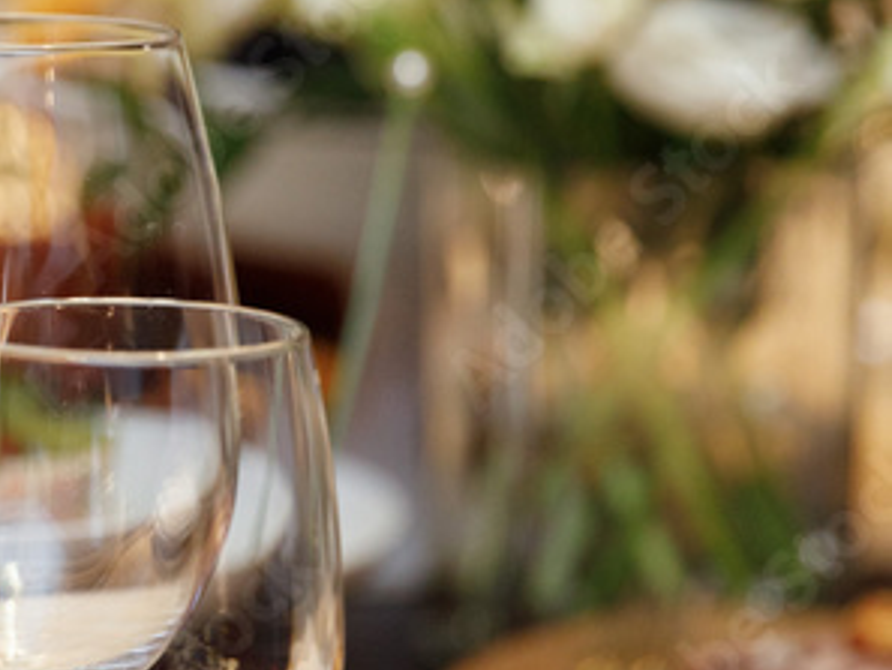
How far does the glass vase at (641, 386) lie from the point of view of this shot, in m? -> The glass vase at (641, 386) sits about 1.450 m away.
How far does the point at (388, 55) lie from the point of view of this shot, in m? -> The point at (388, 55) sits about 1.448 m away.
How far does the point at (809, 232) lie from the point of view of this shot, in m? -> The point at (809, 232) sits about 1.446 m away.
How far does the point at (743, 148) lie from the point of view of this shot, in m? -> The point at (743, 148) sits about 1.435 m away.
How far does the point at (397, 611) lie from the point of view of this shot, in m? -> The point at (397, 611) sits about 1.474 m away.
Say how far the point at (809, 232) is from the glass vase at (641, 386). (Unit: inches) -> roughly 2.4 in
